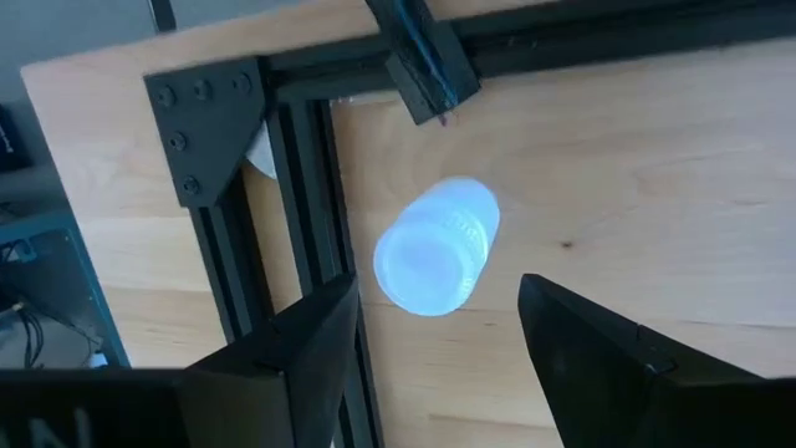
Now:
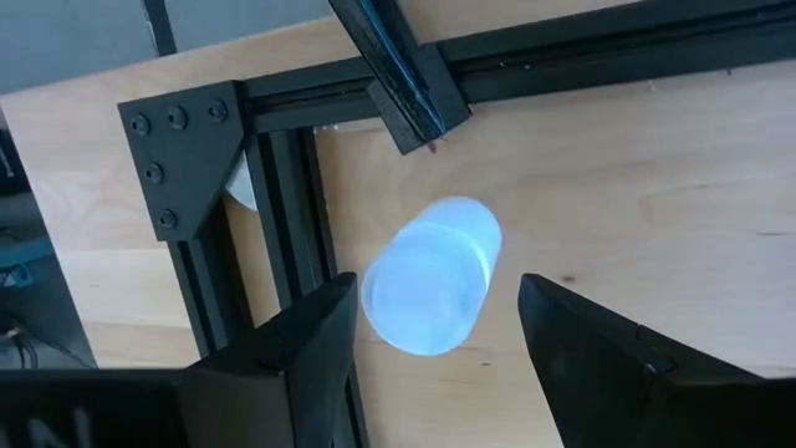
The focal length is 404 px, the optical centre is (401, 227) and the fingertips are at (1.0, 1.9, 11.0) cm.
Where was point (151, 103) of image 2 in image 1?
[177, 76]
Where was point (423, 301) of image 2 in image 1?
[429, 268]
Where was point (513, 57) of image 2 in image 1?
[522, 35]
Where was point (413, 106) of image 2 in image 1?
[428, 80]
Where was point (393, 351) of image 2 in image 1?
[401, 312]
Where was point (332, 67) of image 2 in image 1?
[351, 42]
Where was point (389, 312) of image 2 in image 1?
[399, 277]
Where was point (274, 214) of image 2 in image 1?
[292, 182]
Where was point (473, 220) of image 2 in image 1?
[474, 200]
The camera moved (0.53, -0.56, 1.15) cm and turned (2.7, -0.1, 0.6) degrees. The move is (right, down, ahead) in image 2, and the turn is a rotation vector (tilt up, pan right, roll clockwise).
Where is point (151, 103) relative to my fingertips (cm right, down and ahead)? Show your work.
Match in image 1: (177, 76)
Lens distortion: small
Corrected for the turn = (177, 76) rotated by (-2.7, 0.1, -0.6) degrees = (180, 100)
Parallax in x = 180 - 151 = 29 px
Pixels from centre = 180 - 401 = -221 px
Depth = (focal length × move right - pixels from centre × move ahead) / parallax = (404 × 0.53 - (-221) × 1.15) / 29 = (214.12 - (-254.15)) / 29 = 468.27 / 29 = 16.1 cm
Right of the camera = (x - centre x) × depth / focal length = (151 - 401) × 16.1 / 404 = -10.0 cm
Down from the camera = (y - centre y) × depth / focal length = (103 - 227) × 16.1 / 404 = -4.9 cm
Offset = (right, down, depth) - fingertips = (-10.0, -4.9, 16.1) - (1.0, 1.9, 11.0) = (-11.0, -6.8, 5.1) cm
If I closed now, would that point be between the fingertips? no
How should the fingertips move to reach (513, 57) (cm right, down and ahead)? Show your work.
Match in image 1: (522, 35)
Lens distortion: small
Corrected for the turn = (522, 35) rotated by (-2.7, 0.1, -0.6) degrees = (518, 57)
Parallax in x = 518 - 513 = 5 px, too small to triangulate
Estimated depth ≈ 12.4 cm
Right of the camera = (x - centre x) × depth / focal length = (513 - 401) × 12.4 / 404 = 3.4 cm
Down from the camera = (y - centre y) × depth / focal length = (57 - 227) × 12.4 / 404 = -5.2 cm
Offset = (right, down, depth) - fingertips = (3.4, -5.2, 12.4) - (1.0, 1.9, 11.0) = (2.4, -7.1, 1.4) cm
If I closed now, would that point be between the fingertips? no
